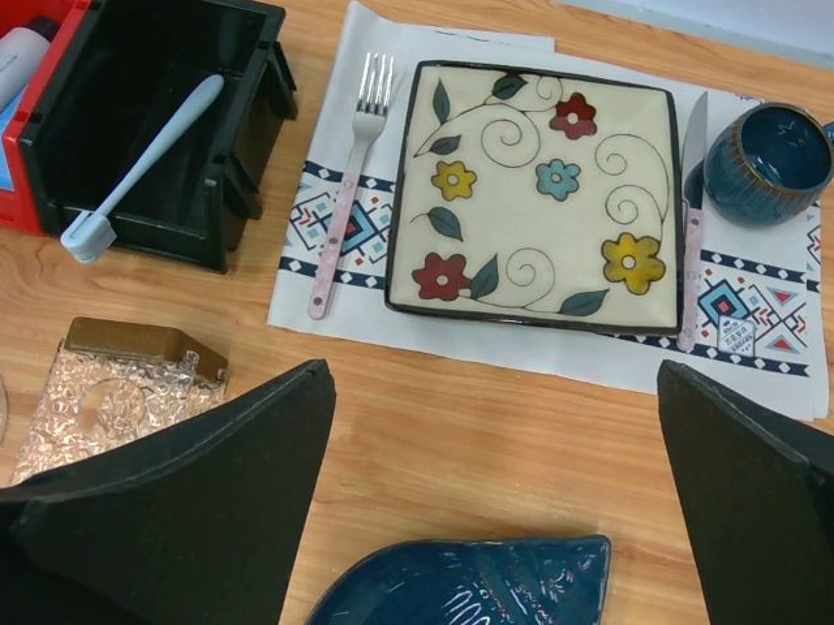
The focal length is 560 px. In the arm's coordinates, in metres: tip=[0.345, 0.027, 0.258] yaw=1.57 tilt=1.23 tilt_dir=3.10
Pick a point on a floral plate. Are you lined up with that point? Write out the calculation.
Floral plate: at (537, 195)
Where the gripper would land if lowered vertically: (450, 459)
Gap right in the picture ≈ 0.061 m
Gap up in the picture ≈ 0.194 m
Picture right, in the arm's axes = (cos(yaw), sin(yaw)) = (cos(1.57), sin(1.57)) = (0.001, 1.000)
Picture up, in the arm's axes = (-sin(yaw), cos(yaw)) = (-1.000, 0.001)
Move = gap right · picture right + gap up · picture up = 0.061 · (0.001, 1.000) + 0.194 · (-1.000, 0.001) = (-0.194, 0.061) m
New position = tip + move = (0.345, 0.027) + (-0.194, 0.061) = (0.151, 0.088) m
Length of the move = √((-0.194)² + 0.061²) = 0.203 m
Lined up (within 0.02 m)? 0.203 ≥ 0.02, so no
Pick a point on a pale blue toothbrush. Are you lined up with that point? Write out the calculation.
Pale blue toothbrush: at (177, 128)
Where the gripper would land if lowered vertically: (450, 459)
Gap right in the picture ≈ -0.201 m
Gap up in the picture ≈ 0.226 m
Picture right, in the arm's axes = (cos(yaw), sin(yaw)) = (cos(1.57), sin(1.57)) = (0.001, 1.000)
Picture up, in the arm's axes = (-sin(yaw), cos(yaw)) = (-1.000, 0.001)
Move = gap right · picture right + gap up · picture up = -0.201 · (0.001, 1.000) + 0.226 · (-1.000, 0.001) = (-0.226, -0.201) m
New position = tip + move = (0.345, 0.027) + (-0.226, -0.201) = (0.119, -0.174) m
Length of the move = √((-0.226)² + (-0.201)²) = 0.302 m
Lined up (within 0.02 m)? 0.302 ≥ 0.02, so no
